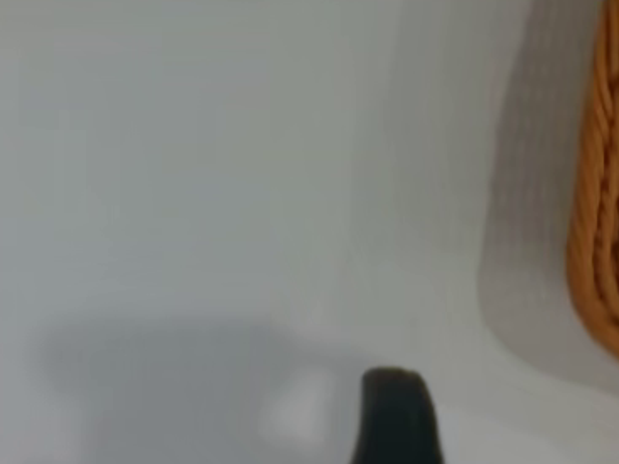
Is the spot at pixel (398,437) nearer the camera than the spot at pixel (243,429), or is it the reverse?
The spot at pixel (398,437)
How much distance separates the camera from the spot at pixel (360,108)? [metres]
0.449 meters
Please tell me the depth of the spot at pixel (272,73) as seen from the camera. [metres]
0.449 meters
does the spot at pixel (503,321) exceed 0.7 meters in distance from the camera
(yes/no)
No
